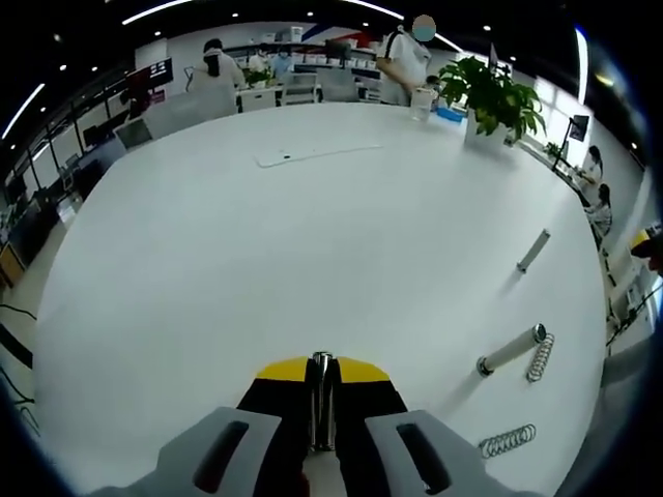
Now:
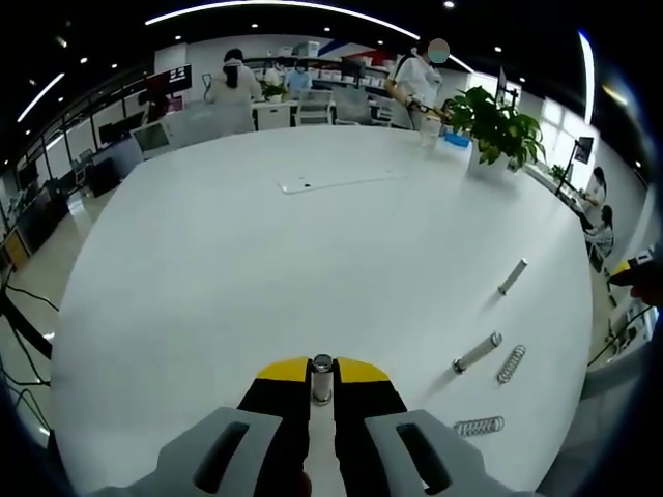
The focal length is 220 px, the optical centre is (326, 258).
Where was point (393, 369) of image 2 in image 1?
[404, 378]
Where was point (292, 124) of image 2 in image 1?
[277, 106]
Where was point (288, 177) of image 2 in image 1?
[269, 152]
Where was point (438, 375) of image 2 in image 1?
[461, 379]
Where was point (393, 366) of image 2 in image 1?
[404, 374]
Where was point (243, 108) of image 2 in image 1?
[224, 93]
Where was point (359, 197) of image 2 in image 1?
[349, 167]
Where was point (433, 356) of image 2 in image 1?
[454, 356]
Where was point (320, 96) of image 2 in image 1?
[305, 79]
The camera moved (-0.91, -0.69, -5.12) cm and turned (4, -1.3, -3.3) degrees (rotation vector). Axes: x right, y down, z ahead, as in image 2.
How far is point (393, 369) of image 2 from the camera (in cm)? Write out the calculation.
Same point in image 1: (404, 378)
Lens distortion: too large to triangulate
Estimated depth: about 16.1 cm
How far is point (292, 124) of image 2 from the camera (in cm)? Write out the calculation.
Same point in image 1: (277, 106)
Lens distortion: too large to triangulate
Estimated depth: about 243.4 cm
